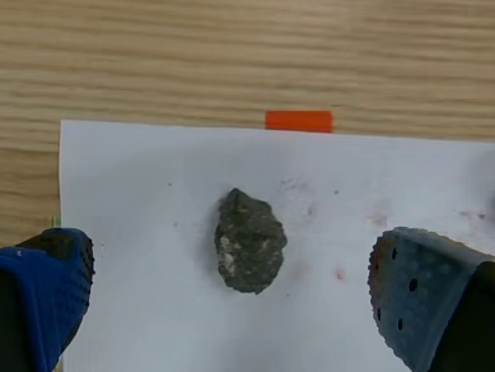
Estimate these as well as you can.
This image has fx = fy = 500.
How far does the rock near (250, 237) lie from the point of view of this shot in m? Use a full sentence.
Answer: The rock near (250, 237) has a depth from the camera of 0.144 m.
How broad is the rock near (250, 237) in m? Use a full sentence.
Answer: The real-world width of the rock near (250, 237) is close to 0.020 m.
